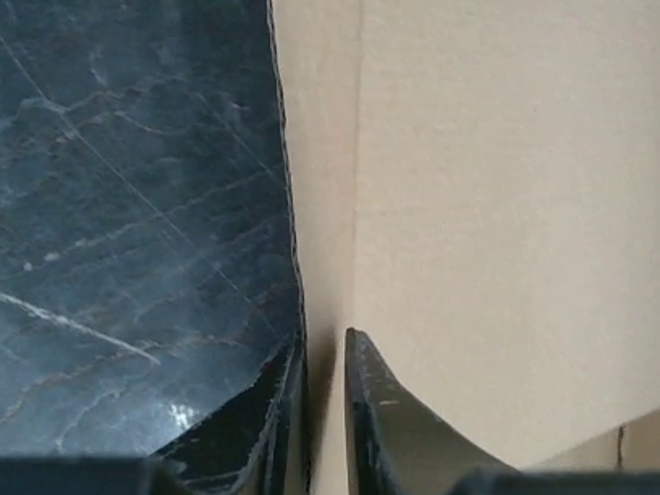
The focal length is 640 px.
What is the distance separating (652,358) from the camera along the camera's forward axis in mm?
281

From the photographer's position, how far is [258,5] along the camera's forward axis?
218 mm

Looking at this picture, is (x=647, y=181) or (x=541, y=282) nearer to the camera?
(x=541, y=282)

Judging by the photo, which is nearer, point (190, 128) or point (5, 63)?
point (5, 63)

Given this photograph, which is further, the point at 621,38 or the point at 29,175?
the point at 621,38

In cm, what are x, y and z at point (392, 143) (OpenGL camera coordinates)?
(1.8, 3.1, -18.9)

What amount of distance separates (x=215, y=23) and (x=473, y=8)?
0.083 m

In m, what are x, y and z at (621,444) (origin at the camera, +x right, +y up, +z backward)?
(0.178, -0.120, -0.382)

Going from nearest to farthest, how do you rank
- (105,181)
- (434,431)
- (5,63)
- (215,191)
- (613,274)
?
(434,431) → (5,63) → (105,181) → (215,191) → (613,274)

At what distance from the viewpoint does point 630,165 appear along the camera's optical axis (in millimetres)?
250

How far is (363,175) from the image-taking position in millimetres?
183

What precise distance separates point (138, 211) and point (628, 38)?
0.190m

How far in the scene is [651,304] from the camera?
27.3 centimetres

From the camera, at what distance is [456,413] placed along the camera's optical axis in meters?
0.217

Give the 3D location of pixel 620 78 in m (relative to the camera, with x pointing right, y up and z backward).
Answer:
(0.110, 0.064, -0.240)

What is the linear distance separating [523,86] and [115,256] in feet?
0.480

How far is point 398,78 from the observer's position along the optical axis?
188 millimetres

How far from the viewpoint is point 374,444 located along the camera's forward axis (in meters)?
0.084

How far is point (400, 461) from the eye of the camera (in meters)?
0.073

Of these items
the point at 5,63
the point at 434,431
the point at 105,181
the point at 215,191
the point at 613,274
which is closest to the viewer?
the point at 434,431

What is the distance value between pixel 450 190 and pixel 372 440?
0.131 meters

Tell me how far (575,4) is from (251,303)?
15.6 centimetres
